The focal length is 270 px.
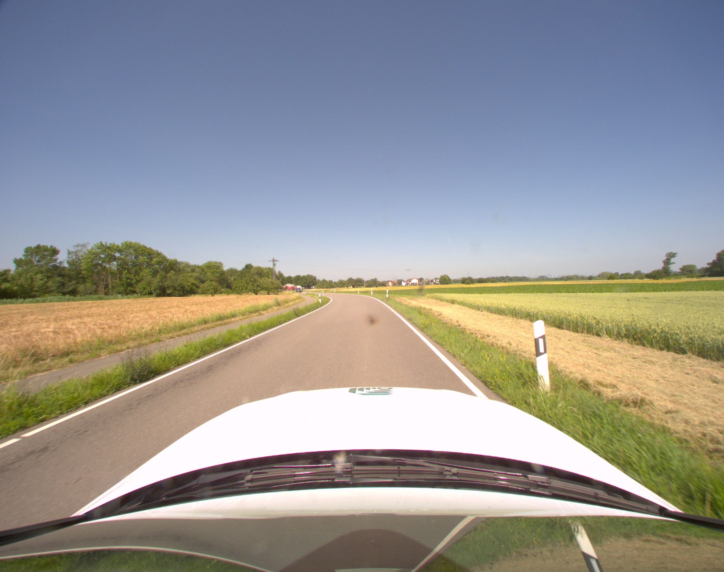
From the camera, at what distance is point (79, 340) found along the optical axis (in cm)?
875

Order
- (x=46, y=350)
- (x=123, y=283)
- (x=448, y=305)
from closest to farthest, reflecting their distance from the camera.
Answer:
(x=46, y=350) → (x=448, y=305) → (x=123, y=283)

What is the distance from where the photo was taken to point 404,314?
1328cm

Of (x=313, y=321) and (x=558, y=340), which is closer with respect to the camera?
(x=558, y=340)

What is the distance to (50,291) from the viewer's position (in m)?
65.5

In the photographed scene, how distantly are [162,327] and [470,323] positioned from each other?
1436cm

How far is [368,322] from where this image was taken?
11257 millimetres

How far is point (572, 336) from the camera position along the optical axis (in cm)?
994

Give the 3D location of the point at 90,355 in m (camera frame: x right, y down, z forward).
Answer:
(-8.19, 2.07, 8.04)

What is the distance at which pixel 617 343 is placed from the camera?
875 centimetres

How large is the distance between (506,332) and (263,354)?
923cm

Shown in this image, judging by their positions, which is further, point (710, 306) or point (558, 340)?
point (710, 306)

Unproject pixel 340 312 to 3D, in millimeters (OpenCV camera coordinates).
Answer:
(-1635, 1728, 16558)

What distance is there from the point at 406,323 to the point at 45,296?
93018 mm

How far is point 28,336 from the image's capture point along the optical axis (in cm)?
949

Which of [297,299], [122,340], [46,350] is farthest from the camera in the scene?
[297,299]

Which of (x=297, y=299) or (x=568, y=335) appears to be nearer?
(x=568, y=335)

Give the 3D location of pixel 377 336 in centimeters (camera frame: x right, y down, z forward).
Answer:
(32, 153, 808)

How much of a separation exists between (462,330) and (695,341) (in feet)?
19.5

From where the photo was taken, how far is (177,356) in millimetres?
6321

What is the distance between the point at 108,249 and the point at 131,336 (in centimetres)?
9474

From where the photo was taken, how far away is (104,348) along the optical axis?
9044 mm

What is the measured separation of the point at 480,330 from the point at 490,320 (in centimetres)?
452
